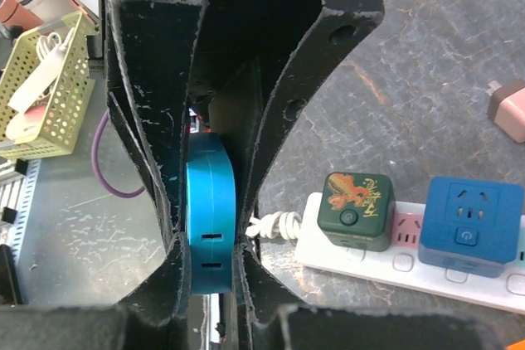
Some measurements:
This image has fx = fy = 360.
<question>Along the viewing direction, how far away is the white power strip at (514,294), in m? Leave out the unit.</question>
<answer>0.280</answer>
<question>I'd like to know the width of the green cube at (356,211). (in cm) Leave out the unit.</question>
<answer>5.9</answer>
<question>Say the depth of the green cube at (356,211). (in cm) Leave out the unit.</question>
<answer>30.3</answer>
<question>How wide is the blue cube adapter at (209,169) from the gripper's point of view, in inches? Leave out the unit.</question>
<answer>0.7</answer>
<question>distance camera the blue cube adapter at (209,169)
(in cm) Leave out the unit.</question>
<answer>12.8</answer>
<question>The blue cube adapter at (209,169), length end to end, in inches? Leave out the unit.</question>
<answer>2.5</answer>
